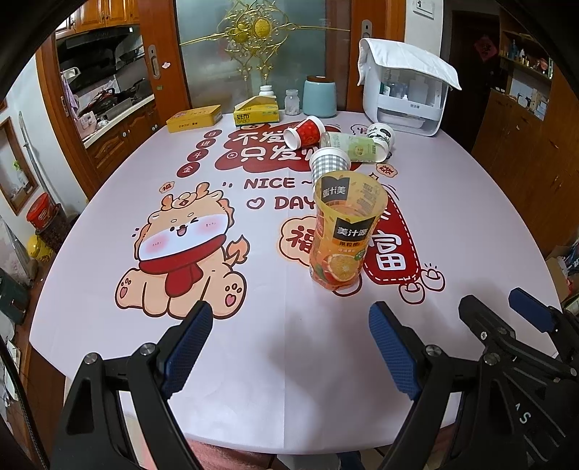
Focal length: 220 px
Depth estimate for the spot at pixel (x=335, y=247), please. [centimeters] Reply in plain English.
The range from the camera to the spot at pixel (x=335, y=247) is 19.9 cm.

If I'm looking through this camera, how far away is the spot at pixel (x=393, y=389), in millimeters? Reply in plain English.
In camera coordinates, the spot at pixel (x=393, y=389) has a depth of 181 mm.

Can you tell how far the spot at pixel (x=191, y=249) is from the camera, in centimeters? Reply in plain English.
Relative to the camera, the spot at pixel (x=191, y=249) sits at a depth of 30.5 cm.

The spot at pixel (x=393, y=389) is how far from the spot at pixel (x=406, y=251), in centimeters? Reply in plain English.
The 3D distance between the spot at pixel (x=406, y=251) and the spot at pixel (x=393, y=389) comes to 19.2 cm.

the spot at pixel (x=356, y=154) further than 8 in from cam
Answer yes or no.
yes

